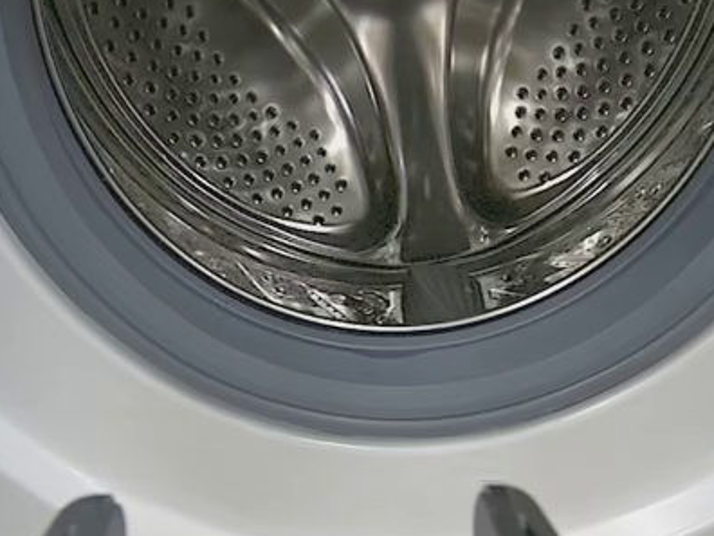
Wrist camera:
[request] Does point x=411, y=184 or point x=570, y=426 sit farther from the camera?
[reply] Point x=411, y=184.
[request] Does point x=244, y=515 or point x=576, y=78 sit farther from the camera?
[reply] Point x=576, y=78.
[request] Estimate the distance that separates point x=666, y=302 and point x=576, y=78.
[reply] 30.8 cm.
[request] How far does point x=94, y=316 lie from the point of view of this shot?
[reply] 34.4 cm.
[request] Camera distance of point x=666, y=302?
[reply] 34.6 cm.
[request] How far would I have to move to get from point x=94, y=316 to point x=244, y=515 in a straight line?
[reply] 11.6 cm.
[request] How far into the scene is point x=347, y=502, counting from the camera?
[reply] 39.0 cm.
